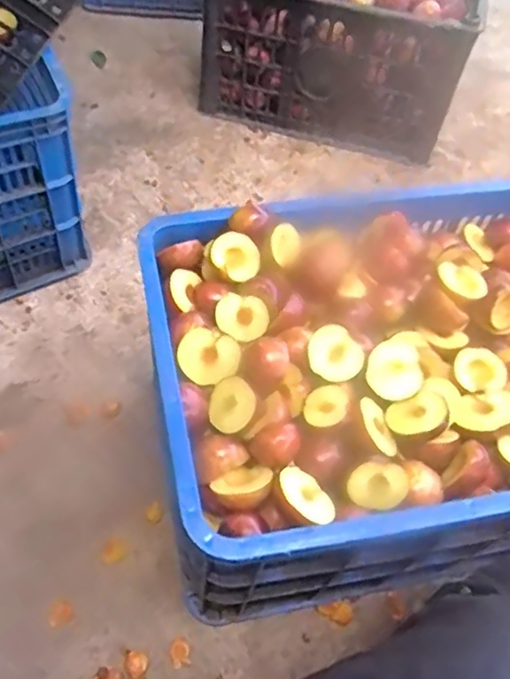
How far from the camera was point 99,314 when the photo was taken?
960mm

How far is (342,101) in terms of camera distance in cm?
116.9

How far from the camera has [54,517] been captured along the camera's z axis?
2.538ft

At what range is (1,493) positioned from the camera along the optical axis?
76.8cm

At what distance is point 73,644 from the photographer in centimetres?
71.6

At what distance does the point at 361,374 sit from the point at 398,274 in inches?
6.15

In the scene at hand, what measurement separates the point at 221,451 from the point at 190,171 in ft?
2.51

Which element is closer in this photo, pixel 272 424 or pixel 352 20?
pixel 272 424

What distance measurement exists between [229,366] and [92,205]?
0.65m

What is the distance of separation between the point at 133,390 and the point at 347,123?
0.69 metres

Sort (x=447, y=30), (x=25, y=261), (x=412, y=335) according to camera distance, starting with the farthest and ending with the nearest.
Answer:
(x=447, y=30) → (x=25, y=261) → (x=412, y=335)

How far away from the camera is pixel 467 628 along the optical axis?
0.42m

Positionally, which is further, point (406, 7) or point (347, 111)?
point (347, 111)

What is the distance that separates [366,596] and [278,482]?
0.32 metres

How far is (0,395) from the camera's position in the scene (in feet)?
2.77

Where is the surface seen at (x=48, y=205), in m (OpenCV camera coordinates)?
(-0.291, -0.189, 0.844)

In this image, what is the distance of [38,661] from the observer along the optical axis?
703mm

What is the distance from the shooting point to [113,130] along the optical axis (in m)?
1.21

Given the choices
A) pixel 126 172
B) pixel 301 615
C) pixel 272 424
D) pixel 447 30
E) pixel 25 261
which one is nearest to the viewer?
pixel 272 424

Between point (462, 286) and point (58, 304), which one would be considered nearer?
point (462, 286)

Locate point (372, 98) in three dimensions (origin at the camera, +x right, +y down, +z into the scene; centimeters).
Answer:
(21.9, -45.1, 114.2)

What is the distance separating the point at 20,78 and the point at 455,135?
0.88 m

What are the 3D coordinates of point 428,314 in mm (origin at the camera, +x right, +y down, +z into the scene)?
(179, -26, 637)
